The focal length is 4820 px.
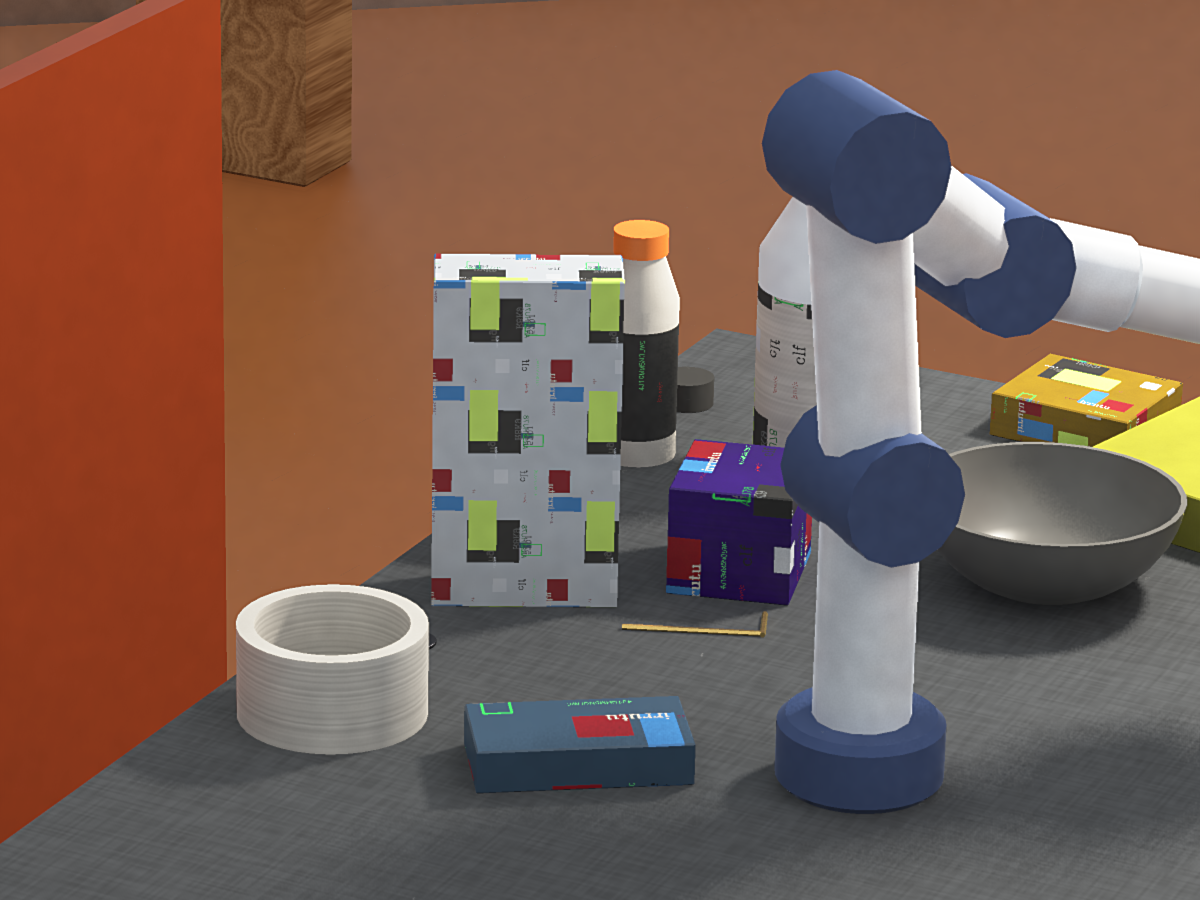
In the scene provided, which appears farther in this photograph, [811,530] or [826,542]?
[811,530]

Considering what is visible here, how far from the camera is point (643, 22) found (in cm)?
555.3

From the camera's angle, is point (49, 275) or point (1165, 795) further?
point (49, 275)

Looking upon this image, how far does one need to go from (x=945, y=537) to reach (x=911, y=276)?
126mm

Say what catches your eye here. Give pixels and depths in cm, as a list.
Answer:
- cap [694,390]: 271.8 cm

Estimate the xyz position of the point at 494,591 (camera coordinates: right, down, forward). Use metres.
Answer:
(-0.054, 0.072, 2.462)

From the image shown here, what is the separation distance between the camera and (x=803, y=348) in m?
2.57

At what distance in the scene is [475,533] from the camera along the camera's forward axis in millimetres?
2450

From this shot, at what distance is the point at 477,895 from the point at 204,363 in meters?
0.90

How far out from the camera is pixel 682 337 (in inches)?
180.91

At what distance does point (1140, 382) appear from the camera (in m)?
2.71

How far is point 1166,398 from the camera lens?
2.69 m

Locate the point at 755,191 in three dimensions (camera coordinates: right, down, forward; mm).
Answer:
(161, -268, 5000)

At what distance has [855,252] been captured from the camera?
215.7 cm

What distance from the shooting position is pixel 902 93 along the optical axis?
5.32 metres

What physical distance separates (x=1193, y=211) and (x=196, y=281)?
216.9 centimetres

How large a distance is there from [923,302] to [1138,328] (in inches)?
93.73

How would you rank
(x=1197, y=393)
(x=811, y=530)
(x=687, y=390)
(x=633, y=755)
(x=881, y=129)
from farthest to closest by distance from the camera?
(x=1197, y=393) → (x=687, y=390) → (x=811, y=530) → (x=633, y=755) → (x=881, y=129)
